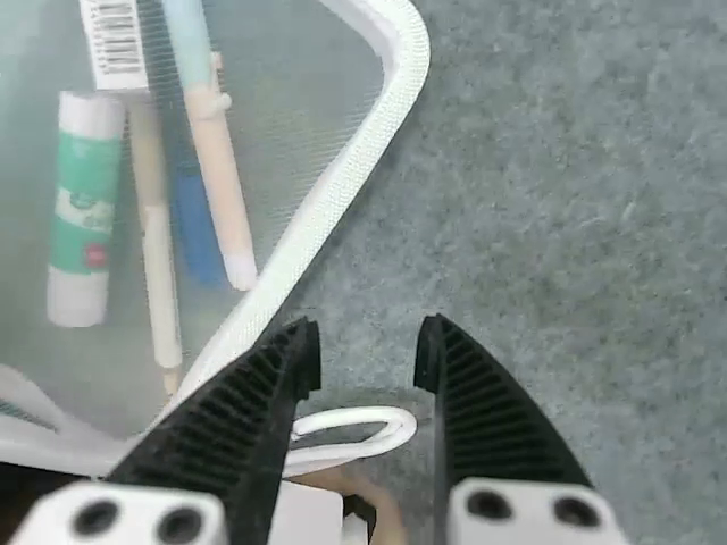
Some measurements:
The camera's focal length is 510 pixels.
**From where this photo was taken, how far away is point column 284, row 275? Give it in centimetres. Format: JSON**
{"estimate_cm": 18.9}

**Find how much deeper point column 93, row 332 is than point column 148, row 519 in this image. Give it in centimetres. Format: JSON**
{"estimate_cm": 13.5}

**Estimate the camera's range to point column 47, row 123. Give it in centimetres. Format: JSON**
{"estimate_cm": 18.3}

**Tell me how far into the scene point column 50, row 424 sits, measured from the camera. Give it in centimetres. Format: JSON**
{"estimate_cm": 21.7}

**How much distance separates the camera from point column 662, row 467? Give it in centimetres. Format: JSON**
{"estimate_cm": 22.2}

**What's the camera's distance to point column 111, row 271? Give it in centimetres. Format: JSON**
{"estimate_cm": 19.9}

